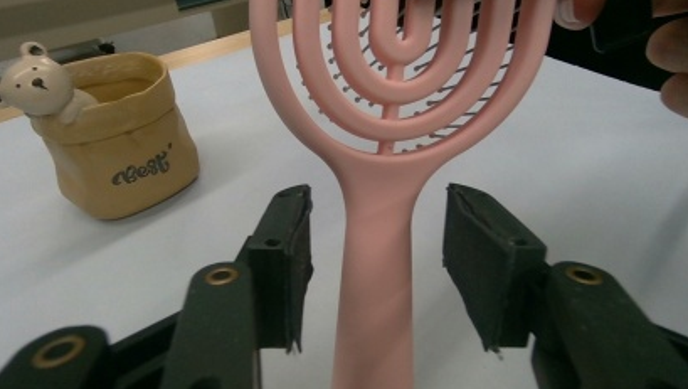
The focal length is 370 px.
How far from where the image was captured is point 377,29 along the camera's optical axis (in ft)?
0.265

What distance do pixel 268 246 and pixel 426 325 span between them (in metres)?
0.136

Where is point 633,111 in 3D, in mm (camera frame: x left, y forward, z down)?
(-261, 329, -74)

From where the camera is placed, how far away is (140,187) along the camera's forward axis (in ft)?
0.730

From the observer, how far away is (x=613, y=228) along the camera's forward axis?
9.14 inches

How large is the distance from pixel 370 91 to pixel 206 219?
18.4cm

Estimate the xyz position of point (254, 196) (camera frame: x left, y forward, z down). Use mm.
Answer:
(61, 251, 1)

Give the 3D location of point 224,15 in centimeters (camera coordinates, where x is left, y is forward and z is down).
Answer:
(60.8, 183.9, -90.7)

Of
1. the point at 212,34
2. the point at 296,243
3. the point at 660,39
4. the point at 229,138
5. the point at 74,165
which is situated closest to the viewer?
the point at 296,243

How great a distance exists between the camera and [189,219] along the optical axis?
0.234 meters

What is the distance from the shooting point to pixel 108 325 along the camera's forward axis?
18.3cm

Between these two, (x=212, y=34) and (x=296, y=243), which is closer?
(x=296, y=243)

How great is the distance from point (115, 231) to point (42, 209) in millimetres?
60

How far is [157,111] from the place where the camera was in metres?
0.211

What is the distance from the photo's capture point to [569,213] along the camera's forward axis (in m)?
0.241

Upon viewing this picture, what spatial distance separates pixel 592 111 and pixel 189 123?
35.9cm

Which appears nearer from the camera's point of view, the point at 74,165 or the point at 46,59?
the point at 46,59

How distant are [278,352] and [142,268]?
3.80 inches

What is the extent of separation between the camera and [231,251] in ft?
0.711

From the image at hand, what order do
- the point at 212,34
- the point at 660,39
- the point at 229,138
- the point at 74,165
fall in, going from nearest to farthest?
the point at 660,39 < the point at 74,165 < the point at 229,138 < the point at 212,34

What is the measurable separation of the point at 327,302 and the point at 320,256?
3.0 centimetres

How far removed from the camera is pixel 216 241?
0.222m
